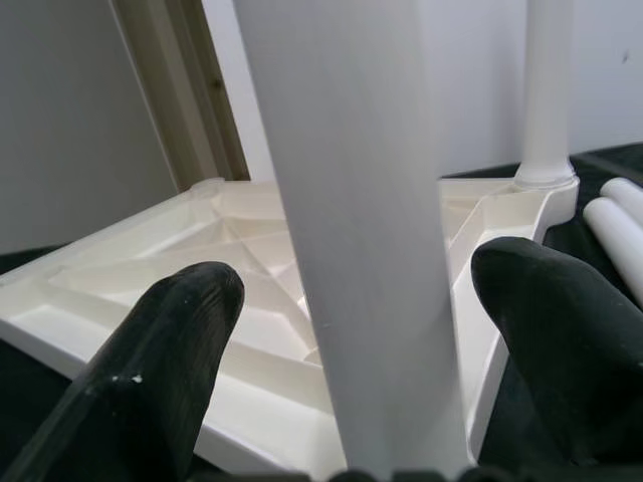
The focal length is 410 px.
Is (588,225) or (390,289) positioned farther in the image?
(588,225)

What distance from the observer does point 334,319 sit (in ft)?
0.29

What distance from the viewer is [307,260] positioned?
87 mm

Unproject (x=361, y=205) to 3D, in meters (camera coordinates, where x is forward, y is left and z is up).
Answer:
(0.080, -0.008, 0.006)

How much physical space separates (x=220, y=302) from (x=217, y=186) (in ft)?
1.51

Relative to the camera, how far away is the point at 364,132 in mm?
79

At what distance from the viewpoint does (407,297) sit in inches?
3.35

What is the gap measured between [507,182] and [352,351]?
0.33 metres

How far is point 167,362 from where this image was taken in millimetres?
61

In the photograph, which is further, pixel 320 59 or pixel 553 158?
pixel 553 158

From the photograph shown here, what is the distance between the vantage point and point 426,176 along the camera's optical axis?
88 millimetres

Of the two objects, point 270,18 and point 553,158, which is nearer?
point 270,18

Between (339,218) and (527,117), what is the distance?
340 millimetres

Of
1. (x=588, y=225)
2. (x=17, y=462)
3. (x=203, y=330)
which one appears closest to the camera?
(x=17, y=462)

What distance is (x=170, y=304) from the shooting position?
7.0 cm

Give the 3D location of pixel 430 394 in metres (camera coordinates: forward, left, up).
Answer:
(0.093, -0.025, -0.036)

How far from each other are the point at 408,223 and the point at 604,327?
0.124ft

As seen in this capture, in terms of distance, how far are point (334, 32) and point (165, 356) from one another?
6.8cm

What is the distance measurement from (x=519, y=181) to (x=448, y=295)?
0.31 metres

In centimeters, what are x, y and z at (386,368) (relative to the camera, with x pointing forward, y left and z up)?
(8.8, -1.4, -2.9)

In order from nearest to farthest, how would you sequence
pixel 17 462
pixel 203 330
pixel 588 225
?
pixel 17 462 < pixel 203 330 < pixel 588 225

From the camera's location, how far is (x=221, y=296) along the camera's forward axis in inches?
3.45

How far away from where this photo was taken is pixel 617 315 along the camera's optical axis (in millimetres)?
61
